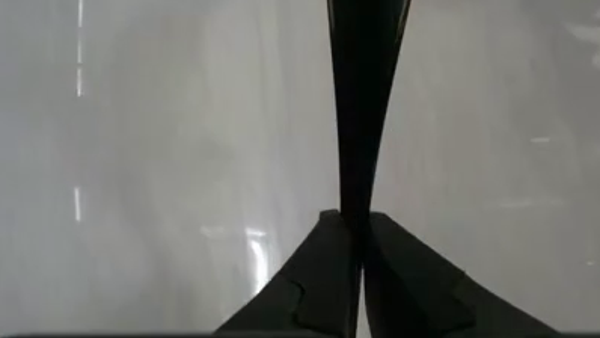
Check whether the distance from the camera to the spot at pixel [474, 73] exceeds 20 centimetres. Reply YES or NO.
YES
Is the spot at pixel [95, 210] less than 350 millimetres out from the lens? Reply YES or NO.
YES
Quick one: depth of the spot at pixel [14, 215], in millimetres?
Somewhere near 182 millimetres.
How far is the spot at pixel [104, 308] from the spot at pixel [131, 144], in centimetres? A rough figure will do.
About 6 centimetres, straight-line.
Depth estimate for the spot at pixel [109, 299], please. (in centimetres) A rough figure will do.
Estimated at 18 centimetres.
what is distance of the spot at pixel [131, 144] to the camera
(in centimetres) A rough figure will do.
20 centimetres.
